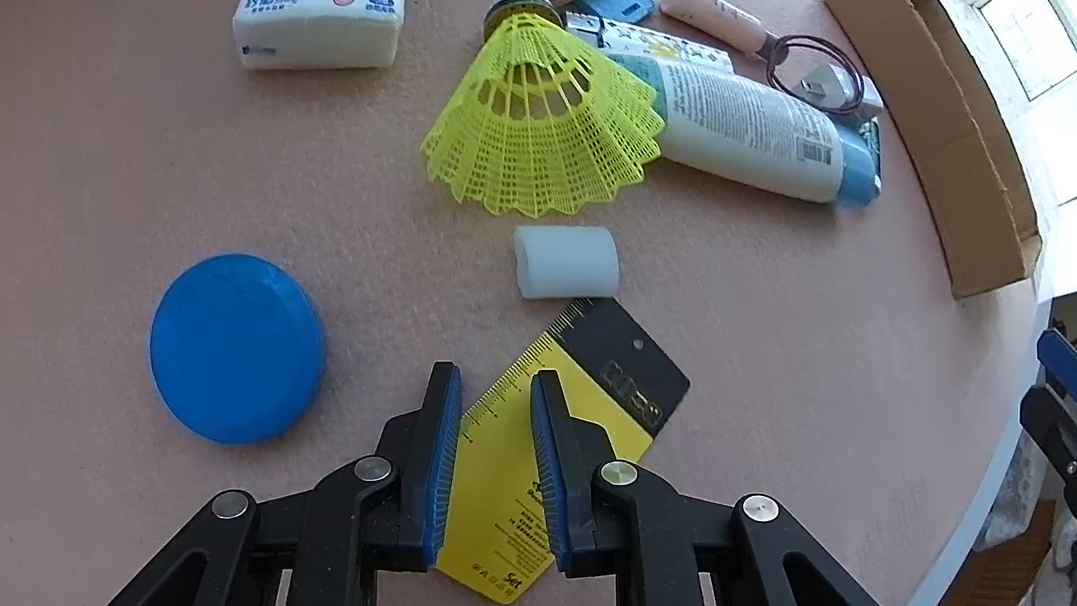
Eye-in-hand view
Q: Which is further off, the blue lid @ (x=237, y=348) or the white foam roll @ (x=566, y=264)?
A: The white foam roll is deeper.
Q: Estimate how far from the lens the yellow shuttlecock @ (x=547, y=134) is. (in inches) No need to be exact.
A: Approximately 6 inches.
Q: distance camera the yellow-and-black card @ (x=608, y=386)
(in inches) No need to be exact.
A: Approximately 5 inches.
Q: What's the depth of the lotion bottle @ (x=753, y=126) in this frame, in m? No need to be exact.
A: 0.15 meters.
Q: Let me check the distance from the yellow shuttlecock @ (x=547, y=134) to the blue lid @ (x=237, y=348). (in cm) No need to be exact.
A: Estimated: 11 centimeters.
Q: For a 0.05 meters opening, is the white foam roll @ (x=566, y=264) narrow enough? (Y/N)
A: Y.
